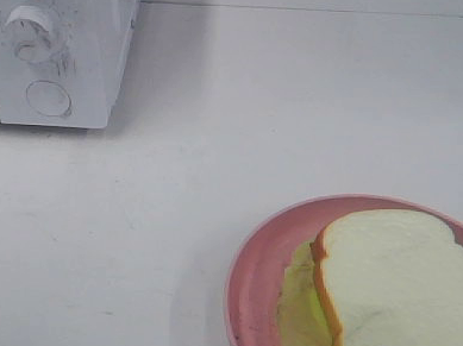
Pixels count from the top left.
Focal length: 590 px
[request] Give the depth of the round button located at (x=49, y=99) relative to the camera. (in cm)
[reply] 49.4
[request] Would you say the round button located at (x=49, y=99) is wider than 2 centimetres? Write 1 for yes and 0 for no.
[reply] 1
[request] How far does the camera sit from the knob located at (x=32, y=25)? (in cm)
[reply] 42.4
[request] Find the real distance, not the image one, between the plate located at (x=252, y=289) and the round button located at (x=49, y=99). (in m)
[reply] 0.235
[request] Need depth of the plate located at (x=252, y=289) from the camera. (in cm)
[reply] 41.9
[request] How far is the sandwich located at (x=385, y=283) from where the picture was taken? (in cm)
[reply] 37.7
